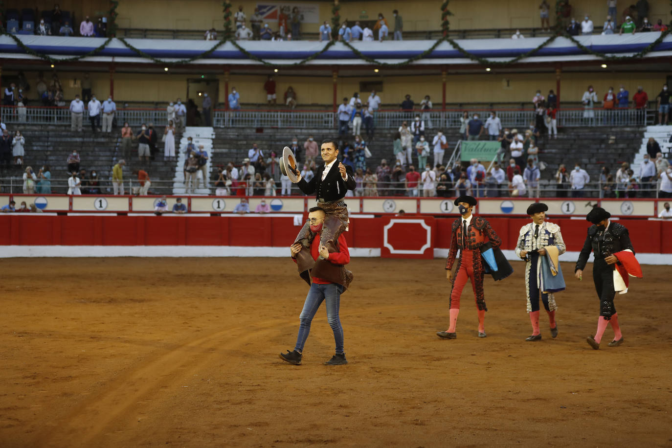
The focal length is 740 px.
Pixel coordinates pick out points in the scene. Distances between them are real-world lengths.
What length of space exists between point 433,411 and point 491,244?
13.6 feet

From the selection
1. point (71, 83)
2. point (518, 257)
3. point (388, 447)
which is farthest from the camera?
point (71, 83)

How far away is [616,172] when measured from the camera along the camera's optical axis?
2600 centimetres

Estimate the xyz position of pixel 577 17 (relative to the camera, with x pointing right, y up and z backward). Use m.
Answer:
(11.61, 9.92, -35.38)

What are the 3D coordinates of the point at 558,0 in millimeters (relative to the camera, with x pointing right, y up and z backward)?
(9860, 9904, -32688)

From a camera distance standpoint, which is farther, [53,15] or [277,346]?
[53,15]

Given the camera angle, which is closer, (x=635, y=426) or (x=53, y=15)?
(x=635, y=426)

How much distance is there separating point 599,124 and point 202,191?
54.5ft

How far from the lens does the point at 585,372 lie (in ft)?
24.6

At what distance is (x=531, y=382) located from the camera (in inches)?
275

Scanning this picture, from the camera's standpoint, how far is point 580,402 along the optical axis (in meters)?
6.23

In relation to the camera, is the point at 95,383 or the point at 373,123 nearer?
the point at 95,383

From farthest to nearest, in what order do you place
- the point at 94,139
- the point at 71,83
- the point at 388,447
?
the point at 71,83 → the point at 94,139 → the point at 388,447

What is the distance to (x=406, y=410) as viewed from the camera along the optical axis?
19.6 ft

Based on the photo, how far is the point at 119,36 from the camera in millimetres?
36219

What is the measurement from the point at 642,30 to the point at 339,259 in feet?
93.7

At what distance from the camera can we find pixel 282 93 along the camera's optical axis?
122 ft

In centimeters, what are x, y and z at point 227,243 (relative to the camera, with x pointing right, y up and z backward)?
(-322, -57, -2191)

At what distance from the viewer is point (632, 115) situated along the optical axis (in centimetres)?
2956

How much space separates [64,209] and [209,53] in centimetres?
1279

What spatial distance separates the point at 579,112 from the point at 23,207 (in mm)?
21676

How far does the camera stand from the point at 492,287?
604 inches

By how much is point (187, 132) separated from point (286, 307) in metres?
20.0
